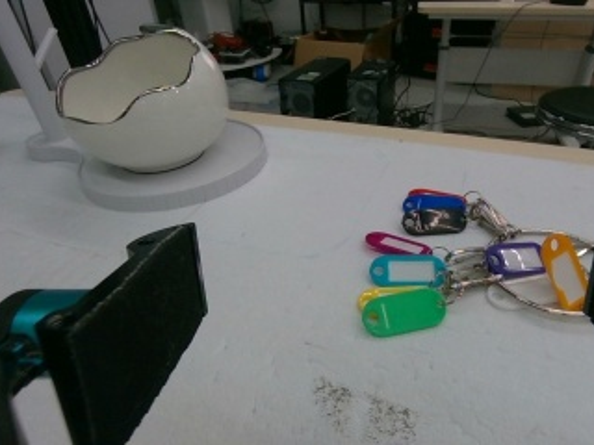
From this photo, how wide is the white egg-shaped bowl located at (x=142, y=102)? 12.4 centimetres.
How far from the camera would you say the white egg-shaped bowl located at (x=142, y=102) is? 28.8 centimetres.
